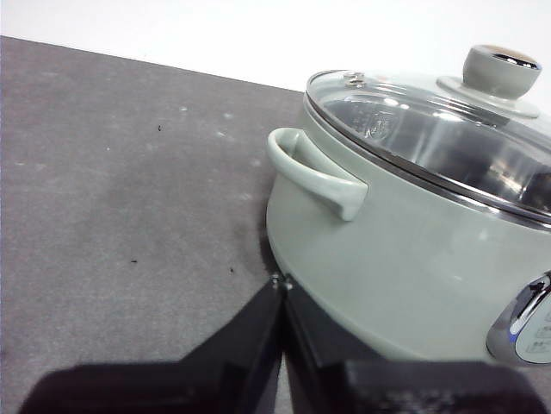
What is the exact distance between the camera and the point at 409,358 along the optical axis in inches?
9.41

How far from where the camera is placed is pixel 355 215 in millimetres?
221

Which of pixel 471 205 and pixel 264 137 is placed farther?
pixel 264 137

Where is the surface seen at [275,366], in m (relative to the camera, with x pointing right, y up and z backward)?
(-0.002, -0.046, -0.114)

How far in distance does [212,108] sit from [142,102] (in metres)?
0.099

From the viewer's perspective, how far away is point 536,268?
0.664 feet

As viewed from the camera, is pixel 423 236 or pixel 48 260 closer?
pixel 423 236

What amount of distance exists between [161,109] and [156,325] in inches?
14.50

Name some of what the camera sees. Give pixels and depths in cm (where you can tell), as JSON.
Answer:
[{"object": "lid", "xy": [448, 129]}, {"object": "steamer", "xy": [405, 260], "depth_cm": 21.5}]

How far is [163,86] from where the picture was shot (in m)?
0.619

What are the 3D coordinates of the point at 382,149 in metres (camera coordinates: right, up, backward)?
(0.053, 0.030, -0.205)

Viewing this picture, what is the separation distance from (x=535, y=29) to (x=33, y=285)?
38.61 inches

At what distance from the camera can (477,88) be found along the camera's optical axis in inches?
10.38

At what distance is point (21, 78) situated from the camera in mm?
514

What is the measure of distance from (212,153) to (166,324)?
25.7 centimetres

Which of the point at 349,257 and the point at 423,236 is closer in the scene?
the point at 423,236

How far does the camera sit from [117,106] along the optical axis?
20.23 inches

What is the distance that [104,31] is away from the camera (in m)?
0.674
